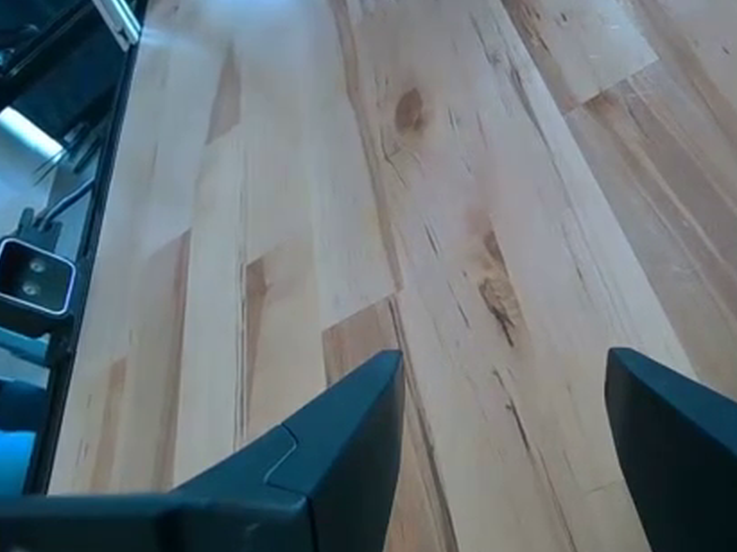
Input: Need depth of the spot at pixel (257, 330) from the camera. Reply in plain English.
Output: The camera is 28.6 centimeters from the spot at pixel (257, 330).
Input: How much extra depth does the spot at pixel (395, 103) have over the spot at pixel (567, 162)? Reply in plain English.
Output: Roughly 8.6 centimeters.
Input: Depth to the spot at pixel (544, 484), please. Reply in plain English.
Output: The camera is 17.1 centimeters from the spot at pixel (544, 484).
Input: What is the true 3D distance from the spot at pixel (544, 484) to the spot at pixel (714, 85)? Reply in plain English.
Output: Looks like 15.4 centimeters.
